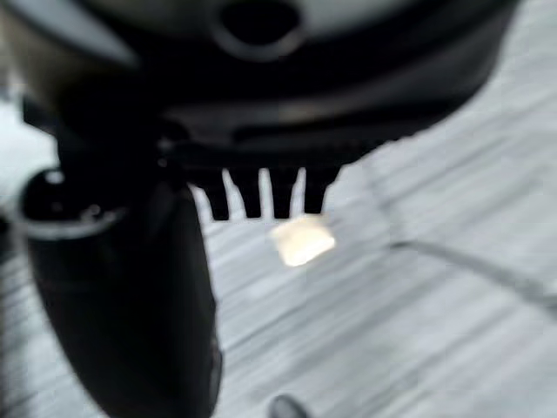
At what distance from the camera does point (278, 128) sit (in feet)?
0.183

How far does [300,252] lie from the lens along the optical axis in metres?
0.676

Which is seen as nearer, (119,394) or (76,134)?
(76,134)

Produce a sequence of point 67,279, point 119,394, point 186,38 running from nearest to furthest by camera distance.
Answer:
point 186,38
point 67,279
point 119,394

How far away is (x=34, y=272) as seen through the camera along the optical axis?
64mm

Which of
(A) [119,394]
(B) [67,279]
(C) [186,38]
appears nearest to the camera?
(C) [186,38]

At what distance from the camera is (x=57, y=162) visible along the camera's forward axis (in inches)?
2.59

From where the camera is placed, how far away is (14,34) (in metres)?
0.041

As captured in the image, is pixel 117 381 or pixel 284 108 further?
pixel 117 381

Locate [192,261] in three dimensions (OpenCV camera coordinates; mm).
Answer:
(-26, 13, 80)

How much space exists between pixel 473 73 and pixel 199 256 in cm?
8.3

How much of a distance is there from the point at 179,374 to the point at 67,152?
0.075 meters

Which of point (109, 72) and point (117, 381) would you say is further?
point (117, 381)

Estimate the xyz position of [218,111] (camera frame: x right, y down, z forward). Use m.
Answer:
(-0.011, -0.021, 0.051)

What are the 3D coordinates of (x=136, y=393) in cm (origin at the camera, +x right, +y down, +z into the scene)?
(-4.6, 5.7, 8.5)

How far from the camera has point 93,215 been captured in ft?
0.209

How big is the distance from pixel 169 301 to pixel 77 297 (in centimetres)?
2.1

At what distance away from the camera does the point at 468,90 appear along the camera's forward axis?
5.6cm

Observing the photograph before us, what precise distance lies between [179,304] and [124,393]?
0.038m

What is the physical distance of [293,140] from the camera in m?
0.061

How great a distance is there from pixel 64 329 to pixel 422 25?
10.5 centimetres

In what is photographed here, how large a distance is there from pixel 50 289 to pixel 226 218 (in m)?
0.095

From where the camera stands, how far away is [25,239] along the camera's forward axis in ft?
0.197
